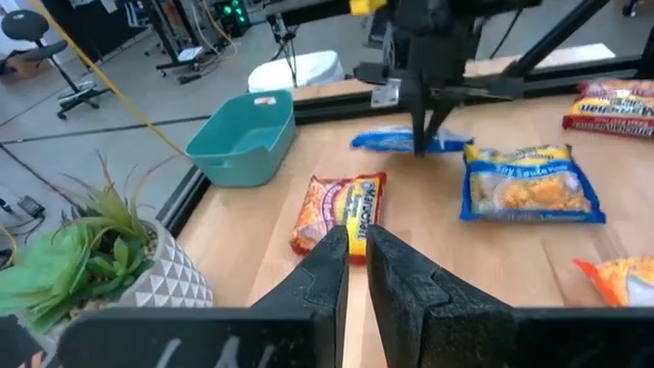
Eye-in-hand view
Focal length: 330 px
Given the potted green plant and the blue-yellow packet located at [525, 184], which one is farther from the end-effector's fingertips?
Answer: The blue-yellow packet.
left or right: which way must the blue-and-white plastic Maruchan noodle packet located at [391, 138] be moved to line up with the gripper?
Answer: Left.
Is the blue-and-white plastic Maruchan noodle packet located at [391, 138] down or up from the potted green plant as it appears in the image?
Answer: Up.
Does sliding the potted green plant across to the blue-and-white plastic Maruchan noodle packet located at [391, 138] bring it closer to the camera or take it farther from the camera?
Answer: Farther.
